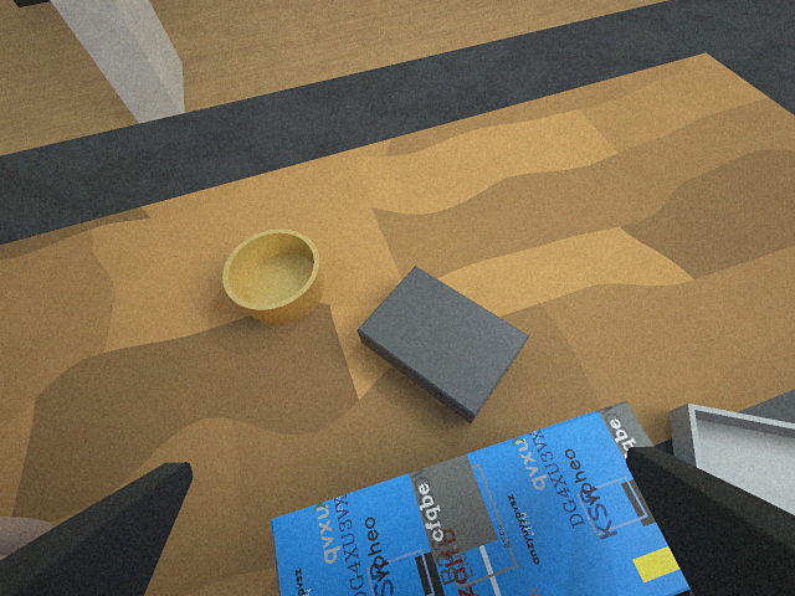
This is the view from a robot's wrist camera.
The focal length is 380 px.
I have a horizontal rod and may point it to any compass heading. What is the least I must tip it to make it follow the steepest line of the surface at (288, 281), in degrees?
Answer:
about 0 degrees
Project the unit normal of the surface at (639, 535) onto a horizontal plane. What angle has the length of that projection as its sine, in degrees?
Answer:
about 0 degrees
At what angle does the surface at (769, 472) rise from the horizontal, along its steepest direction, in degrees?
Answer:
about 0 degrees
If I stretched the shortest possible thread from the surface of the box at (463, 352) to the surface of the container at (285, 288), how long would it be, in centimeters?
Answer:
about 3.2 cm
